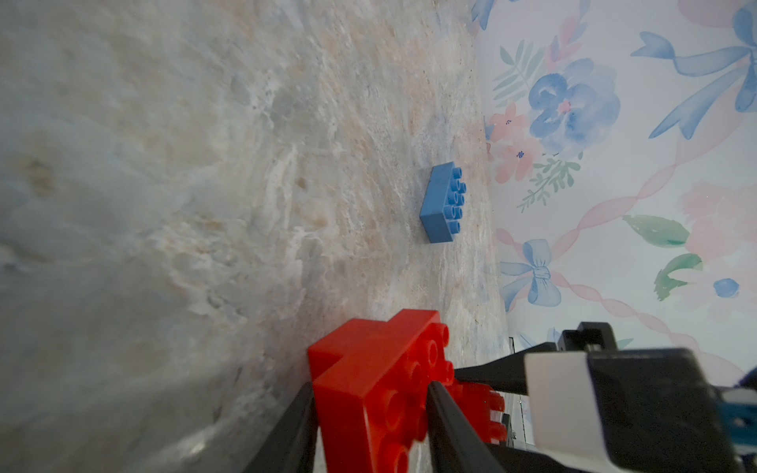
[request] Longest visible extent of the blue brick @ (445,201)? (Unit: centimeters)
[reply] Roughly 6.9cm.
